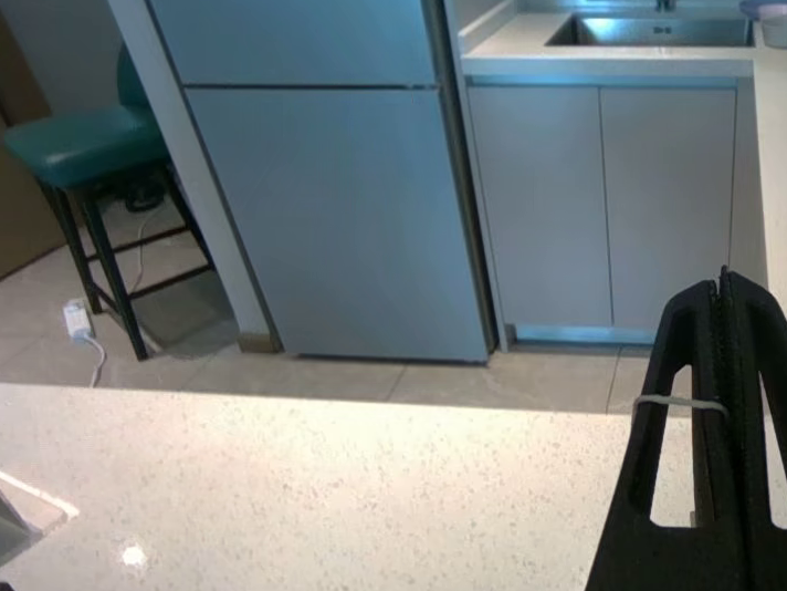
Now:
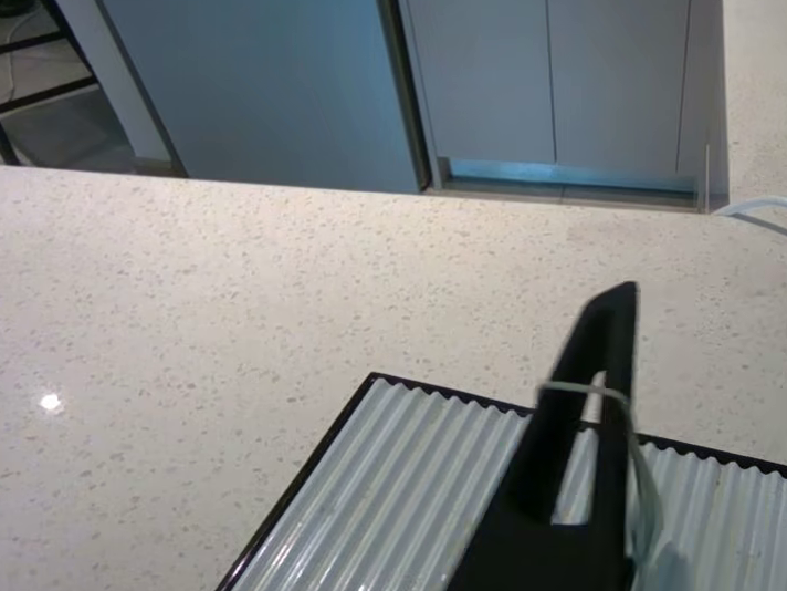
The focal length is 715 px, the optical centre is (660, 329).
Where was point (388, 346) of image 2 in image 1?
[500, 553]
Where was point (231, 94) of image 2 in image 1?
[328, 277]
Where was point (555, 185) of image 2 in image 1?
[613, 345]
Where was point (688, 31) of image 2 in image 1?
[731, 209]
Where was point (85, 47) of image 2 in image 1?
[208, 240]
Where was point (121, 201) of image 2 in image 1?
[281, 422]
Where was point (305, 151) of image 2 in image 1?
[389, 323]
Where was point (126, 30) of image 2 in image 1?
[245, 228]
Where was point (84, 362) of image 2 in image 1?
[261, 568]
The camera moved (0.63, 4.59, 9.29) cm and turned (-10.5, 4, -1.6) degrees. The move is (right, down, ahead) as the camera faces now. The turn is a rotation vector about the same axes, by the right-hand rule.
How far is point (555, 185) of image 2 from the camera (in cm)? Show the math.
Same point in image 1: (613, 345)
Lens distortion: small
Without the rotation = (613, 345) rotated by (10.5, -4, 1.6) degrees = (563, 211)
Shift in y = 211 - 185 = 26 px
Pixels from centre = 211 - 329 = -118 px
Depth = (focal length * move down - pixels from centre * move ahead) / shift = (715 * 4.59 - (-118) * 9.29) / 26 = (3281.85 - (-1096.22)) / 26 = 4378.07 / 26 = 168.4 cm
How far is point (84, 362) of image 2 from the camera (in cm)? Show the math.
Same point in image 1: (261, 568)
Lens distortion: small
Without the rotation = (261, 568) rotated by (10.5, -4, 1.6) degrees = (207, 424)
Shift in x = 207 - 84 = 123 px
Pixels from centre = 207 - 660 = -453 px
Depth = (focal length * move right - pixels from centre * move ahead) / shift = (715 * 0.63 - (-453) * 9.29) / 123 = (450.45 - (-4208.37)) / 123 = 4658.82 / 123 = 37.9 cm
